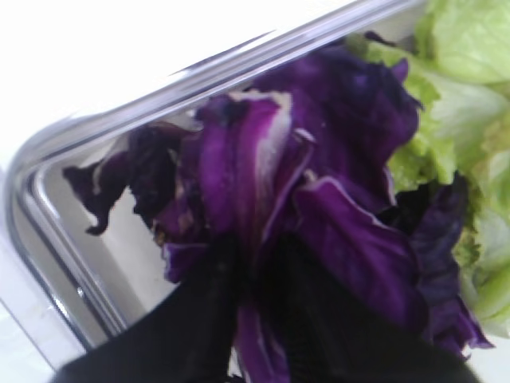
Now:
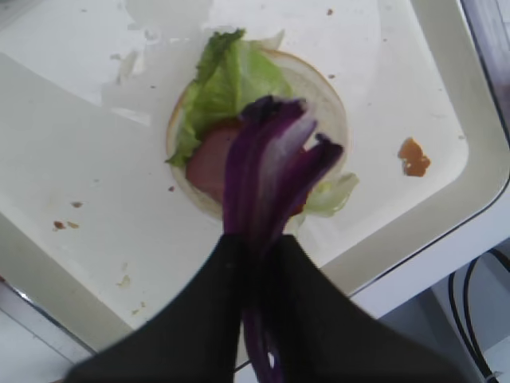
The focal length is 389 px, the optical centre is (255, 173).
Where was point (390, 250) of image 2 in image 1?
out of view
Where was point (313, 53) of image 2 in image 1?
out of view
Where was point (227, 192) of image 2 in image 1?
moved
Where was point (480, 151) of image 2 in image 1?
out of view
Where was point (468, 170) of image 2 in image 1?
out of view
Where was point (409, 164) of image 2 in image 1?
out of view
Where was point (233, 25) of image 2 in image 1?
out of view
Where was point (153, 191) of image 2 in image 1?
out of view
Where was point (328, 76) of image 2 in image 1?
out of view
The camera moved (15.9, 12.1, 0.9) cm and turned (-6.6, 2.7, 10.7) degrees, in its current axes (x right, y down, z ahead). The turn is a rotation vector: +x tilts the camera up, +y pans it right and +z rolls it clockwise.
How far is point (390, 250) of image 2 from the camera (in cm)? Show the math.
In image 1: out of view, so can't triangulate
Depth: about 23.7 cm
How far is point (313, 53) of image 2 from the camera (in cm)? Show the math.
In image 1: out of view, so can't triangulate
Depth: about 19.9 cm
